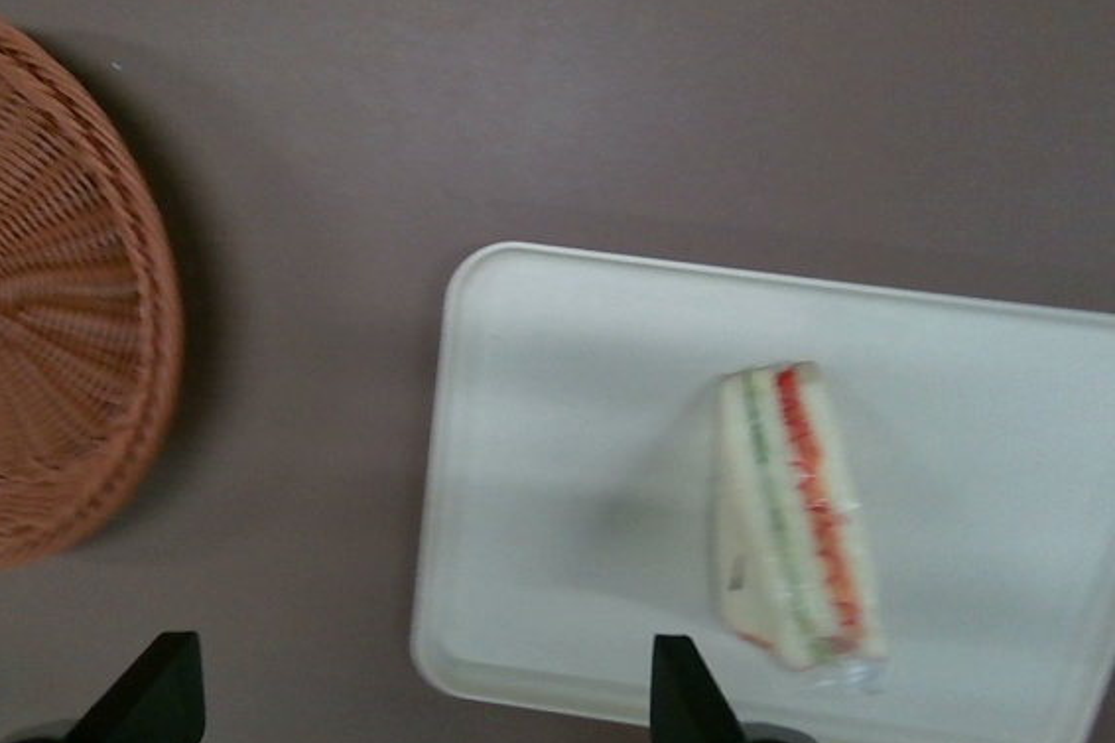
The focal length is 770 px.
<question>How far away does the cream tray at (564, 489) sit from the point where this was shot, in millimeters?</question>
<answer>about 420 mm</answer>
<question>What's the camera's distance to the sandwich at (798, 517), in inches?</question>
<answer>about 13.7 in</answer>
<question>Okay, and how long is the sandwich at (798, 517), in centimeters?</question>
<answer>about 14.8 cm</answer>
